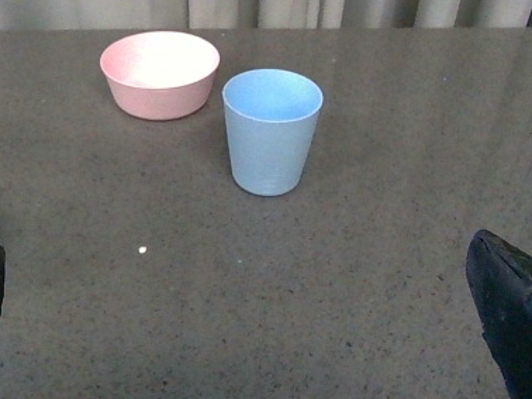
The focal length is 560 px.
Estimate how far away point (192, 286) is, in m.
0.385
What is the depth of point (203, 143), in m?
0.530
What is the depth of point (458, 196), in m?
0.463
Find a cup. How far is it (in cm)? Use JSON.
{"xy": [273, 105], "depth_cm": 47.8}
